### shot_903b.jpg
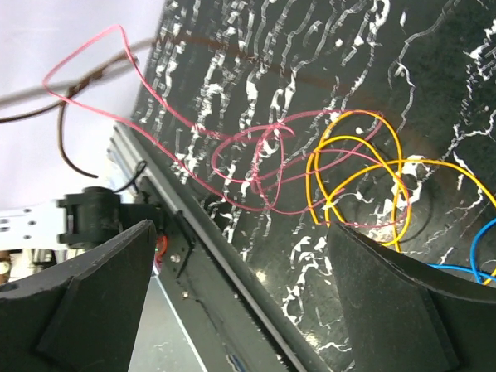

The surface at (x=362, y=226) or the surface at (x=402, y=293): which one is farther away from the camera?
The surface at (x=362, y=226).

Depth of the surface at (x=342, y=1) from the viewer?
30.8 centimeters.

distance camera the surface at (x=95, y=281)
8.8 centimeters.

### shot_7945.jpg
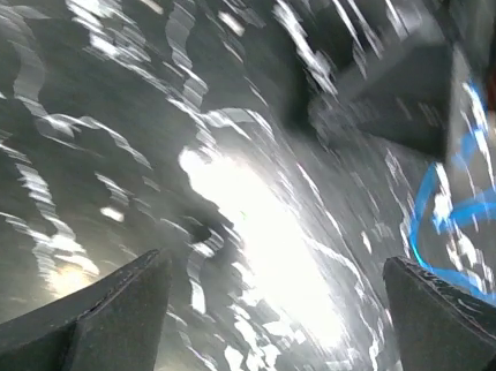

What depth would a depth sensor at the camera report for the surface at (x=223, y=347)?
28.5 centimeters.

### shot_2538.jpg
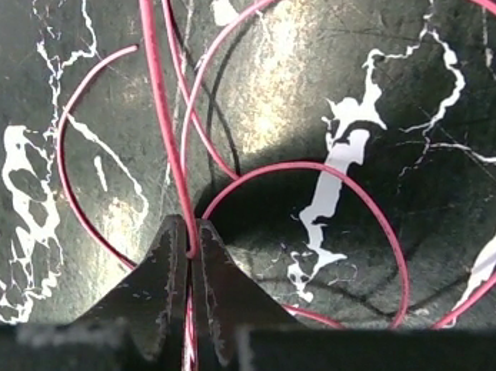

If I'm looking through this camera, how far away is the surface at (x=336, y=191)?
12.9 centimeters.

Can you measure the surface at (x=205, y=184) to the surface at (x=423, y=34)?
6.5 centimeters.

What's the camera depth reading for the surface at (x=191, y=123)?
13.9 centimeters.

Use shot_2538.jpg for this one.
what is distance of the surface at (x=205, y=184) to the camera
14.5 centimeters.

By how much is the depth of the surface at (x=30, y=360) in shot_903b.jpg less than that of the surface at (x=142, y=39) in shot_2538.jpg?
7.1 centimeters.

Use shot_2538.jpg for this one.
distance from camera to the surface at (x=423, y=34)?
10.6 centimeters.

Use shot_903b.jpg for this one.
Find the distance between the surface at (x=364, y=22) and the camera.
29.0 centimeters.

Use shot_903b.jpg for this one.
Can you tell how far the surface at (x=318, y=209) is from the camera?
31.5 centimeters.

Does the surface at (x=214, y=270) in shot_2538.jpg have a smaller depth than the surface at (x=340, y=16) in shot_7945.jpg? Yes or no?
Yes.

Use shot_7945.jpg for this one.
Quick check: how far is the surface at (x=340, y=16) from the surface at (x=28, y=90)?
19.6 centimeters.

